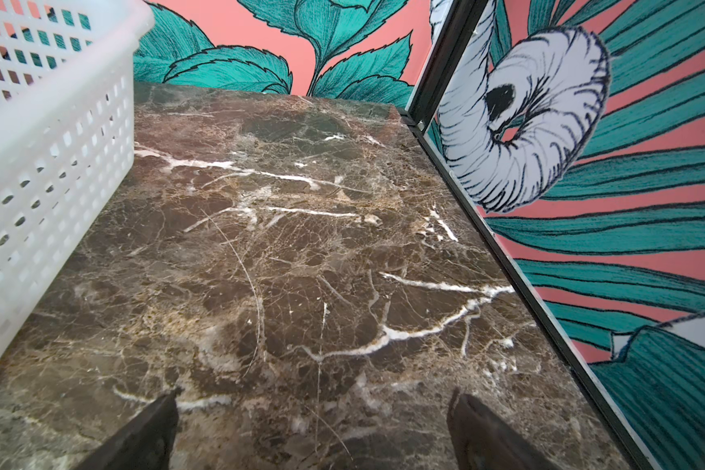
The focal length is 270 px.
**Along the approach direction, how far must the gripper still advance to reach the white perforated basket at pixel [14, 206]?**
5.4 cm

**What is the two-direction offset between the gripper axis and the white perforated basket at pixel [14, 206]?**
left: 13.4 cm; up: 5.0 cm

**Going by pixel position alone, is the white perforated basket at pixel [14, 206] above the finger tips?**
yes

